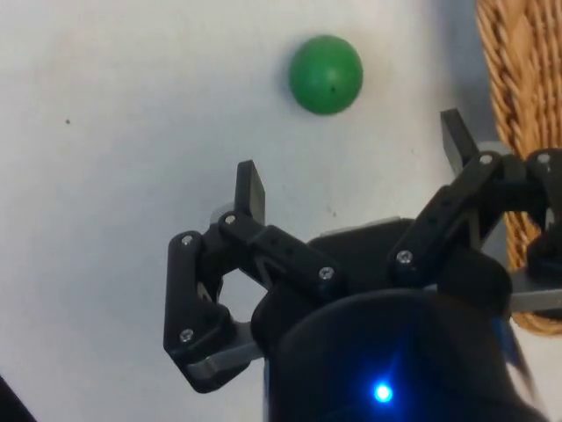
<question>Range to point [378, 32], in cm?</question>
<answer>31.5</answer>
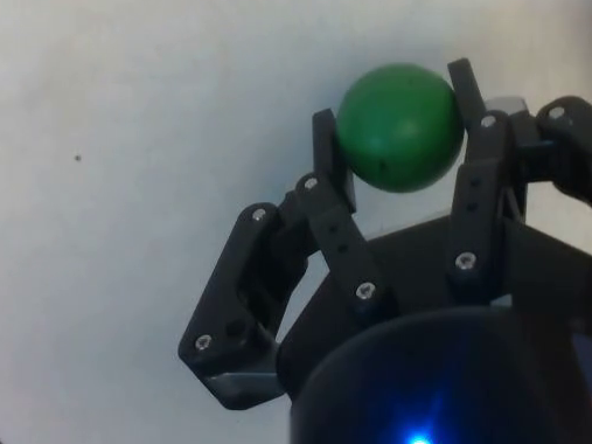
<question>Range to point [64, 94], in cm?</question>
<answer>32.3</answer>
